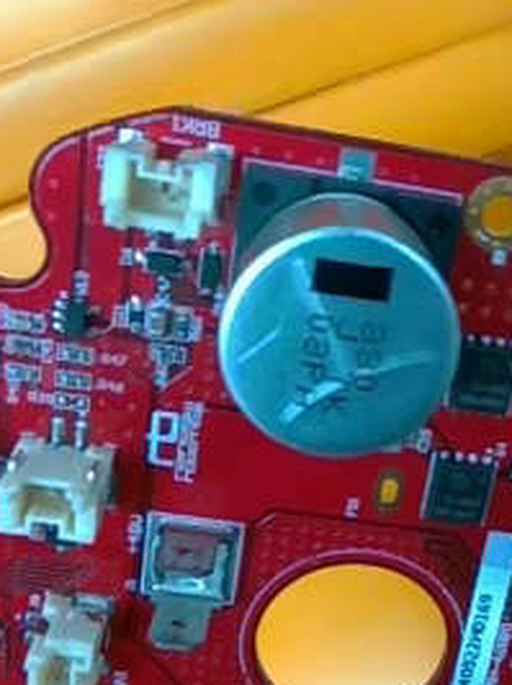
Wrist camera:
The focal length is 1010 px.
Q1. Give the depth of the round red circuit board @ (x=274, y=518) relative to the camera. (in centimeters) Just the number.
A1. 9.6

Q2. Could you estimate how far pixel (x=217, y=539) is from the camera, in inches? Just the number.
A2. 3.8

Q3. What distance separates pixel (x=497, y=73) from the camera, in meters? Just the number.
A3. 0.137

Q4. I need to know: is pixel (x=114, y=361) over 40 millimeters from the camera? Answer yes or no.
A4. yes

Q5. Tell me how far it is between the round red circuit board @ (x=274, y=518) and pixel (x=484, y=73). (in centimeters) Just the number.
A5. 7.3

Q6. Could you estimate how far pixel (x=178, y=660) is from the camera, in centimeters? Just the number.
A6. 10.0

